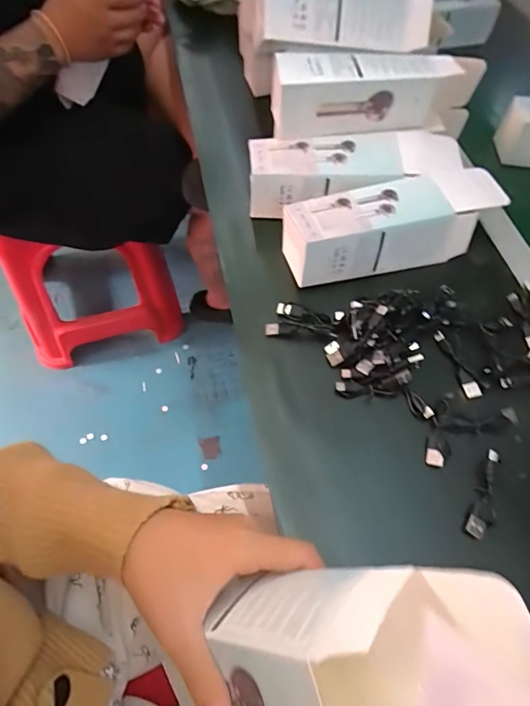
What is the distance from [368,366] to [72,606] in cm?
34.0

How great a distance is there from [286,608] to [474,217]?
0.41 meters

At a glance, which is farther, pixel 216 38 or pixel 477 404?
pixel 216 38

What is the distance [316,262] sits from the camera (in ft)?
1.40

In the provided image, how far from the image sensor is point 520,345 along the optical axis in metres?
0.42

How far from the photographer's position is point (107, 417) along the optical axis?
117.7 centimetres

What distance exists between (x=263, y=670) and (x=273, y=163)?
43.7 cm

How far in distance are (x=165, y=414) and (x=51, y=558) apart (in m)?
0.89

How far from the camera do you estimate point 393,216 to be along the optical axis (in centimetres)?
42.8

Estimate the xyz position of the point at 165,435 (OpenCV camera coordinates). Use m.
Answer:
(-0.263, 0.217, 1.165)

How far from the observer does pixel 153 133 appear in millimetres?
591

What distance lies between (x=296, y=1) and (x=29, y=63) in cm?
36.5

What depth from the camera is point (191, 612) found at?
24.9 cm

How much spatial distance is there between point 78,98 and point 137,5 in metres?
0.17

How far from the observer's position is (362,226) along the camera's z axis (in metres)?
0.42

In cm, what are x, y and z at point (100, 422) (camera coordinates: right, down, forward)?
(-44.0, 18.6, 118.0)

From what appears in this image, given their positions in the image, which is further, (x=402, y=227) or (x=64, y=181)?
(x=64, y=181)

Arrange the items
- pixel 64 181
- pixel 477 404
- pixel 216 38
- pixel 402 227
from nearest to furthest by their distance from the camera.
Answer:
pixel 477 404, pixel 402 227, pixel 64 181, pixel 216 38

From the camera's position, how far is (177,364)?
48.98 inches

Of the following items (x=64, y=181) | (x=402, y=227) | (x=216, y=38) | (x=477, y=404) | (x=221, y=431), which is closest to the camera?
(x=477, y=404)

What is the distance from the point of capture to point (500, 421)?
15.10 inches

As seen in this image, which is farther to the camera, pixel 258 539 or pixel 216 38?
pixel 216 38

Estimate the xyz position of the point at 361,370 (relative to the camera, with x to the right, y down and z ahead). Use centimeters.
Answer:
(8.6, 1.5, 39.5)
